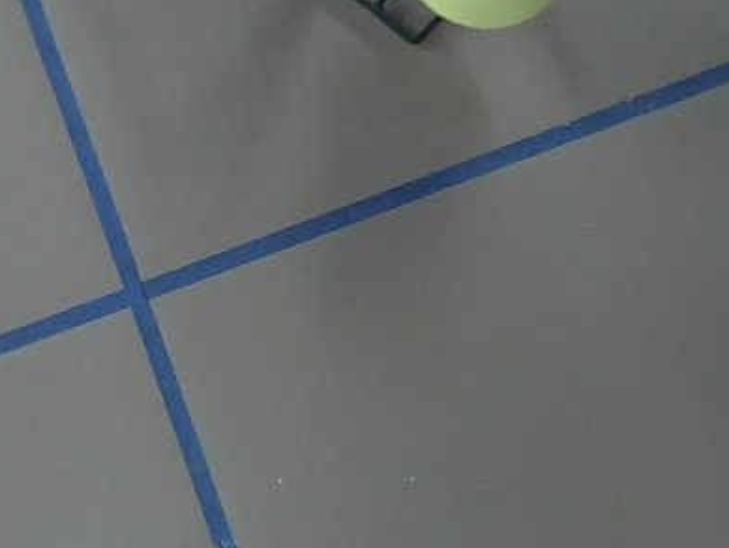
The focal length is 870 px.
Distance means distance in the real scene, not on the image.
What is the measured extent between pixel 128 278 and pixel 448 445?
18.3cm

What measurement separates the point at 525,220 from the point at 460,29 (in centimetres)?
10.3

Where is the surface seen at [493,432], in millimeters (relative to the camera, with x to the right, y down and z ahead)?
(64, 78, 440)

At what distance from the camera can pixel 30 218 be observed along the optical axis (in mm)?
447

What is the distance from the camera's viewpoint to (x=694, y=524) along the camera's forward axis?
437 mm

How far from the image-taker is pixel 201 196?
1.458 feet

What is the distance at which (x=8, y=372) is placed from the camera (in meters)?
0.447

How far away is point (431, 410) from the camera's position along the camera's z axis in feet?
1.446

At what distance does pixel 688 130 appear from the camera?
0.438 meters

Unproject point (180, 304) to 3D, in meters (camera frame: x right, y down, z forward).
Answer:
(-0.094, 0.016, 0.444)

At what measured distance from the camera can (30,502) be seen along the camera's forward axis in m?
0.446

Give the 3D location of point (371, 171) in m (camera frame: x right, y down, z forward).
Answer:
(0.004, -0.052, 0.442)

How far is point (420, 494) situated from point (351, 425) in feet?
0.158

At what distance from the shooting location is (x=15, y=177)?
448 millimetres

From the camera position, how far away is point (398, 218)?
1.449 ft

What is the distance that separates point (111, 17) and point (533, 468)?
0.315 m

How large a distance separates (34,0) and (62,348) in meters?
0.183

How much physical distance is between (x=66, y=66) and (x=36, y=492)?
0.220 m
